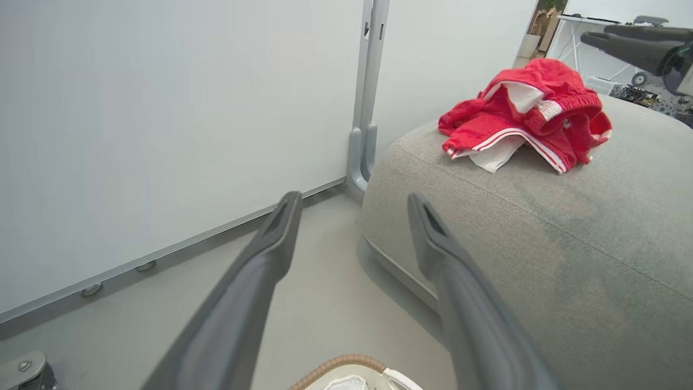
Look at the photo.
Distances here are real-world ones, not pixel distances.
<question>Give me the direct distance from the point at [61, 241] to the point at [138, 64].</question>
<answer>About 13 in.</answer>
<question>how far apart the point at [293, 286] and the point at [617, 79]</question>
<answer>About 147 in apart.</answer>
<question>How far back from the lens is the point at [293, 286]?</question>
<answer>23 in, roughly.</answer>
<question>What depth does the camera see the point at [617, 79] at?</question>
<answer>Maybe 101 in.</answer>
